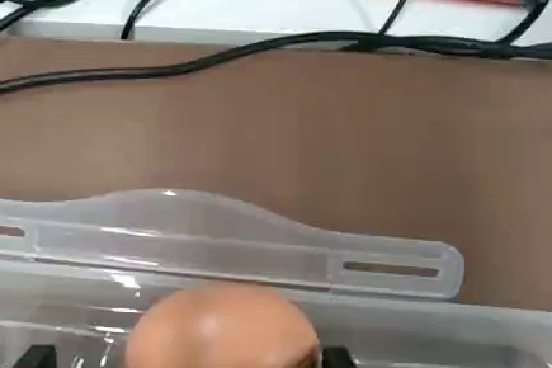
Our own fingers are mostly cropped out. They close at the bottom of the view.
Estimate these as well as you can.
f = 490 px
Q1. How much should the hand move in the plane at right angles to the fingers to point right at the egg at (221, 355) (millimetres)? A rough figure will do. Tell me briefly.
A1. It needs 10 mm to the right and 11 mm up.

